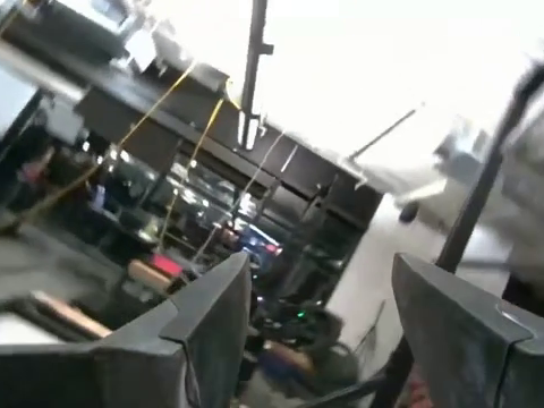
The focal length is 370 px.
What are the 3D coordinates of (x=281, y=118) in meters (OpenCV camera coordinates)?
(0.104, -0.892, 3.850)

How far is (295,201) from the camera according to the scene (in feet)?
14.052

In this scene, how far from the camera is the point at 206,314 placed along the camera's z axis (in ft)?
0.229

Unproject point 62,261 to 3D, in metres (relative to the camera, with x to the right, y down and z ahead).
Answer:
(-2.346, 0.645, 4.193)

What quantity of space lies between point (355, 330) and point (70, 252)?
3286 millimetres

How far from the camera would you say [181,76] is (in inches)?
182.70

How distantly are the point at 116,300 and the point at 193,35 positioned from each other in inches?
109.05

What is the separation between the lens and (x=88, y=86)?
442.2 cm

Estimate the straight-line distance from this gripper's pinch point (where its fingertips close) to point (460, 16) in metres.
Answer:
2.264

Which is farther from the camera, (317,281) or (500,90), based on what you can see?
(317,281)

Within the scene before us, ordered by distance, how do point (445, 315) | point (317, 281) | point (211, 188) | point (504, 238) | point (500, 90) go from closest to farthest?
point (445, 315), point (500, 90), point (504, 238), point (317, 281), point (211, 188)

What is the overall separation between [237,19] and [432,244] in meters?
3.133

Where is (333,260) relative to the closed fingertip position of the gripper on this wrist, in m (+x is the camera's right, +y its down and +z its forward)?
(0.670, 0.602, 3.927)

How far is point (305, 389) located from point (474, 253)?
6.445 feet

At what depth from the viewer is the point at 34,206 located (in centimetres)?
419.9

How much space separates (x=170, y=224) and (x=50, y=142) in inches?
65.47

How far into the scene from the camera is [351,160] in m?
3.778

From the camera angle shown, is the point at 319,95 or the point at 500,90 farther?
the point at 319,95

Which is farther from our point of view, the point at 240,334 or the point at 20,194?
the point at 20,194

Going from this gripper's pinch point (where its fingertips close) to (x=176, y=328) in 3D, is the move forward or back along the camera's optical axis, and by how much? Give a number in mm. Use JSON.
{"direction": "back", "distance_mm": 45}

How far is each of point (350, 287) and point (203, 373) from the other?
13.316 ft

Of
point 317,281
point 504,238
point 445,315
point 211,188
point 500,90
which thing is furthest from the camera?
point 211,188

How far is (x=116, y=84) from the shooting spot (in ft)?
14.582

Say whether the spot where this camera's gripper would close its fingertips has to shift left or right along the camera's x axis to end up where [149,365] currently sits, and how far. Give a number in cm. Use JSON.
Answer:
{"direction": "left", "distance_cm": 3.1}

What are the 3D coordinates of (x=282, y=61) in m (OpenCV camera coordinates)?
(0.091, -1.177, 3.049)

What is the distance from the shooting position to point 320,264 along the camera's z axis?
402.1cm

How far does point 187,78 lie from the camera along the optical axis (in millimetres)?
4670
